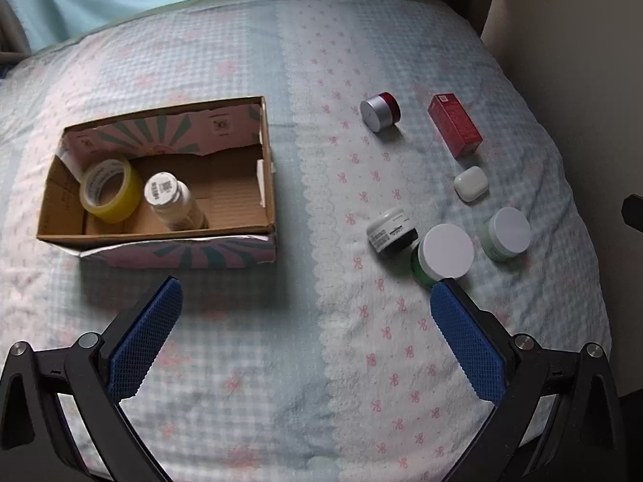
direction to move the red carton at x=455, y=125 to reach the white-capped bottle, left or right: left
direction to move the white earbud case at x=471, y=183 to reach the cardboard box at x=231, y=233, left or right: left
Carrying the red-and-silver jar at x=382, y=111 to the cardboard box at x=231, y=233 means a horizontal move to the left in the frame.
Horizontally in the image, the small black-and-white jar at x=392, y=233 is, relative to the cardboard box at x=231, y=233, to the right.
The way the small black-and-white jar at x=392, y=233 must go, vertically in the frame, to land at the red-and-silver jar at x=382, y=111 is up.
